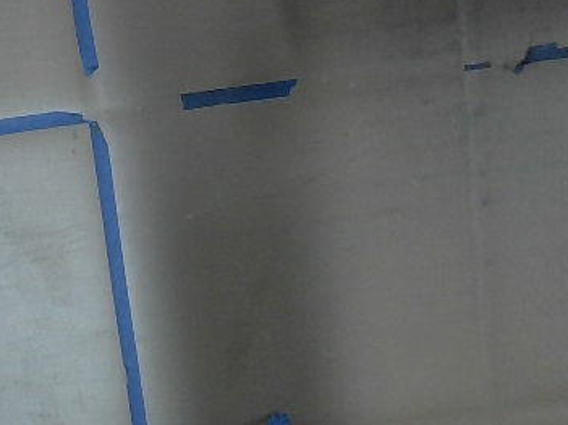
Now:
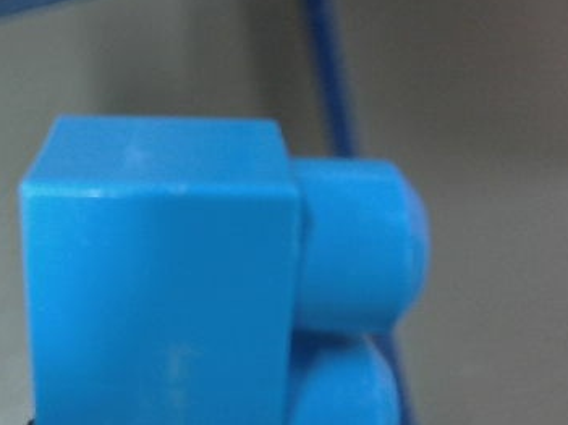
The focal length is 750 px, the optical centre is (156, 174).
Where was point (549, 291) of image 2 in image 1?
out of view
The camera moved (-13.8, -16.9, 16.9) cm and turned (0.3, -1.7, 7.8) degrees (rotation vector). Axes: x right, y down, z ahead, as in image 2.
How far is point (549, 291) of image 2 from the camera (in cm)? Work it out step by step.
Match in image 1: out of view, so can't triangulate
Depth by eye ≈ 30.0 cm
